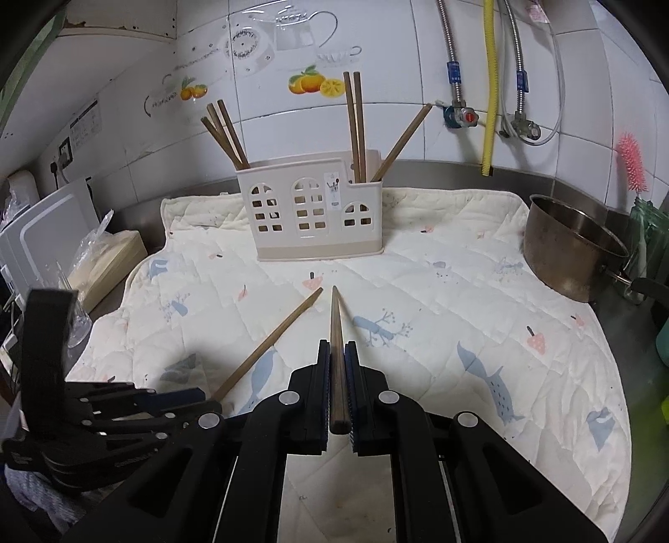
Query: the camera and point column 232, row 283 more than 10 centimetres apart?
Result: Yes.
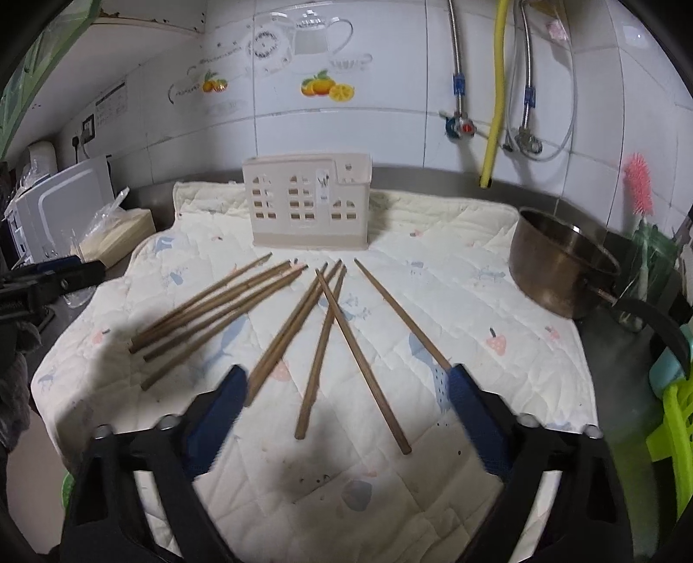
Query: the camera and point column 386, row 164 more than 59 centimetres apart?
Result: No.
